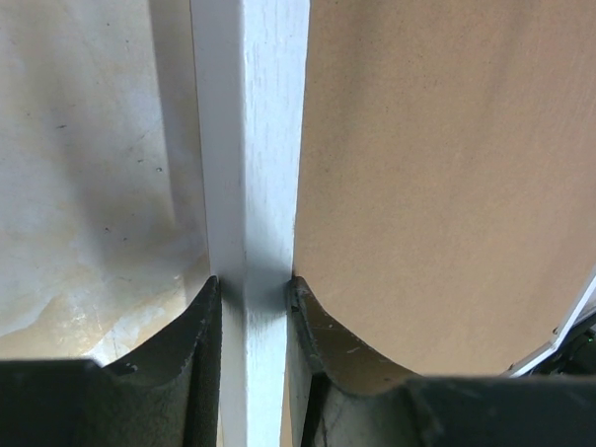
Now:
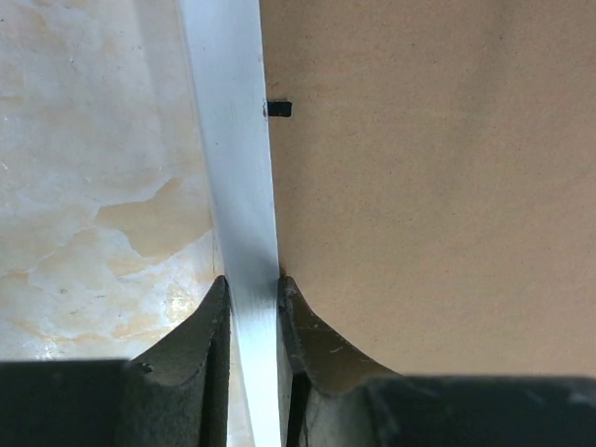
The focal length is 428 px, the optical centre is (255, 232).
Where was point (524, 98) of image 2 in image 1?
[389, 155]
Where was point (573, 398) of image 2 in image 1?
on the gripper
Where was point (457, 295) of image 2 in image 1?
[357, 324]
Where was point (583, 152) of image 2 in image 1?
[441, 186]
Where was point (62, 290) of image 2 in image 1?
out of view
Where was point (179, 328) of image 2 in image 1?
on the gripper
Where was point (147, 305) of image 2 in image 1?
hidden
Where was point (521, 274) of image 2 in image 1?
[406, 291]
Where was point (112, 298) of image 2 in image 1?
hidden
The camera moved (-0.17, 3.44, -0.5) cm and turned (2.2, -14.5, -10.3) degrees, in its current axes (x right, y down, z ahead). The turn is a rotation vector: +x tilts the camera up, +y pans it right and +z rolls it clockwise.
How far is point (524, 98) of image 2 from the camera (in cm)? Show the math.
Match in image 1: (389, 155)
Lens distortion: small
Corrected for the turn = (389, 155) rotated by (-2.2, 14.5, 10.3) degrees = (532, 202)
Shift in y = 202 - 98 = 104 px
Pixels from centre = 202 - 232 = -30 px
Depth = (focal length · move down - pixels from centre · move ahead) / shift = (428 · 3.44 - (-30) · (-0.5)) / 104 = (1472.32 - 15) / 104 = 1457.32 / 104 = 14.0 cm
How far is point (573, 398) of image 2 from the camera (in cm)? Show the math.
Match in image 1: it moves with the camera, so can't triangulate
Estimated depth ≈ 3.2 cm
